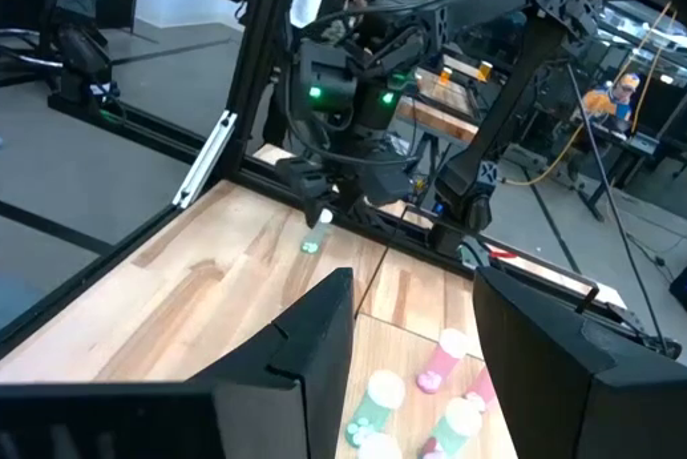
Camera distance of the pink bottle at (452,347) (centimetres)?
37.5 centimetres.

What's the actual width across the white cap at (387,387) (centimetres)?
2.6 centimetres.

What distance separates the white cap at (387,387) from the pink bottle at (452,347) (centimetres)?
9.0 centimetres.

At what distance from the camera does the white cap at (387,387) appear (centimetres)?
30.6 centimetres.

